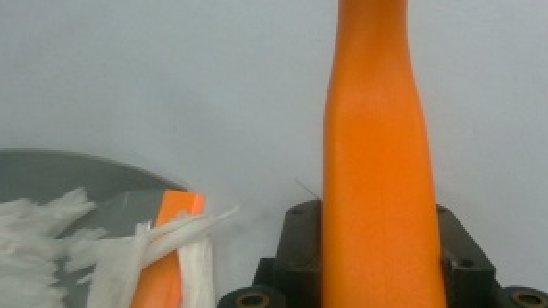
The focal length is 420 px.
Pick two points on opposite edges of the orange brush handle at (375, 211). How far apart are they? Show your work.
Physical size ≈ 2.2 cm
Endpoints: (324, 213), (436, 210)
Size in pixels = sqrt((436 - 324)^2 + (213 - 210)^2) = 112 px
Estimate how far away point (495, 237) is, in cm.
16.9
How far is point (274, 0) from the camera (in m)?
0.258
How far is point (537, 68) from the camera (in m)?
0.215
